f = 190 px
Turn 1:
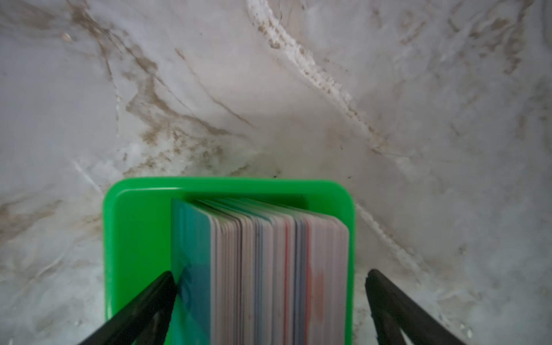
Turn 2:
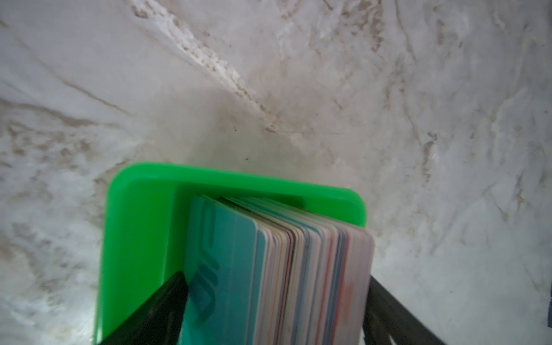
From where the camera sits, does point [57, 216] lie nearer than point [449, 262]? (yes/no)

Yes

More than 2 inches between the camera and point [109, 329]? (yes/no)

Yes

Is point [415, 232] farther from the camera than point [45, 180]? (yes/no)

Yes

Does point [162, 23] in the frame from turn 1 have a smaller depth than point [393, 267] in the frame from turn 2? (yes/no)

Yes

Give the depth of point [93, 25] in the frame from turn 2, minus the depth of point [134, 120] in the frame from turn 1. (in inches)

-0.9 inches

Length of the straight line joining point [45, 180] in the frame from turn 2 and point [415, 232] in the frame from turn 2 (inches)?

About 8.8 inches

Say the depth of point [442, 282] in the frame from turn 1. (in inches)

About 4.4 inches

